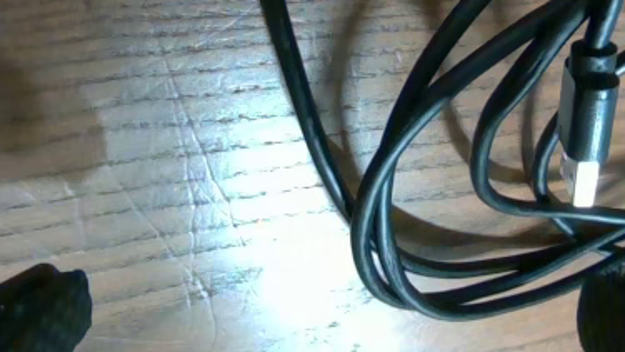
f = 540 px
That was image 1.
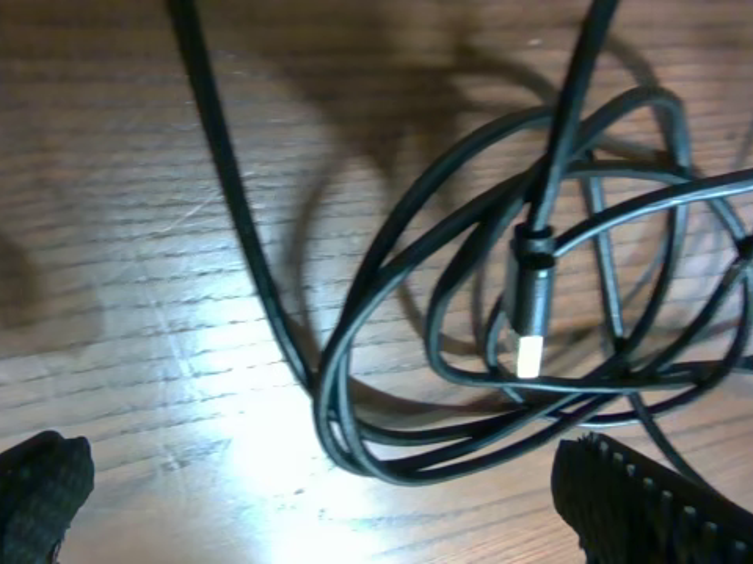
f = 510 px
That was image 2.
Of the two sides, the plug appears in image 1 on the right.
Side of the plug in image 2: right.
